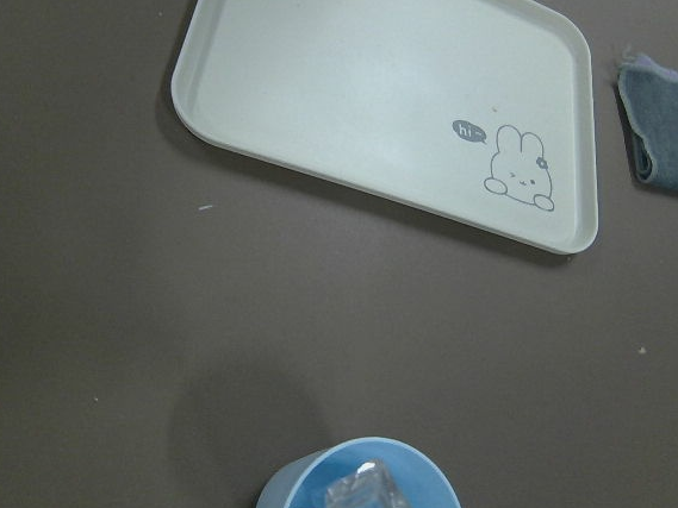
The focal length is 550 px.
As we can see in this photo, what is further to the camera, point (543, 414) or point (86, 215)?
point (543, 414)

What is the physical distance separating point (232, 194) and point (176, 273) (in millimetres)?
58

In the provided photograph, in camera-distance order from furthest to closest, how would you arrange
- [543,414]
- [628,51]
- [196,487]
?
1. [628,51]
2. [543,414]
3. [196,487]

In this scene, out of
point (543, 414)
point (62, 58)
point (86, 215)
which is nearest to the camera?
point (86, 215)

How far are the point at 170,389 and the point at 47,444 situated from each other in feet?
0.19

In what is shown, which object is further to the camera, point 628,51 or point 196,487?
point 628,51

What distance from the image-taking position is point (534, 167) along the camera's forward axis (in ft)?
1.36

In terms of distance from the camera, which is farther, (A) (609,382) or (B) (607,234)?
(B) (607,234)

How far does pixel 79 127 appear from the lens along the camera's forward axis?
0.984 ft

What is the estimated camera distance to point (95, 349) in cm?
26.9

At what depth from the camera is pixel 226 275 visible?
0.997ft

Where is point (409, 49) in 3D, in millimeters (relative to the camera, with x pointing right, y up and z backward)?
(51, 150, -405)

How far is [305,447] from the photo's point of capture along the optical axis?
0.29 m

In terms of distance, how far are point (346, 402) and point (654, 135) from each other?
351mm

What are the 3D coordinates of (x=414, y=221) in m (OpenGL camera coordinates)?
(0.049, 0.021, -0.360)

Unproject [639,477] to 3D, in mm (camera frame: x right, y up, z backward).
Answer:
(193, -144, -360)

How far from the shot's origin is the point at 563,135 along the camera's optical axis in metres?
0.44

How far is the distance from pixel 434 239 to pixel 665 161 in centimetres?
23.2

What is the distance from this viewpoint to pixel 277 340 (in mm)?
303

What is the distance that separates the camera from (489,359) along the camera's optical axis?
348 millimetres

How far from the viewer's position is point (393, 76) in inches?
15.41

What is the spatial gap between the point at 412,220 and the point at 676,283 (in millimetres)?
226

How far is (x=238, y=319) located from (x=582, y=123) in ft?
1.05
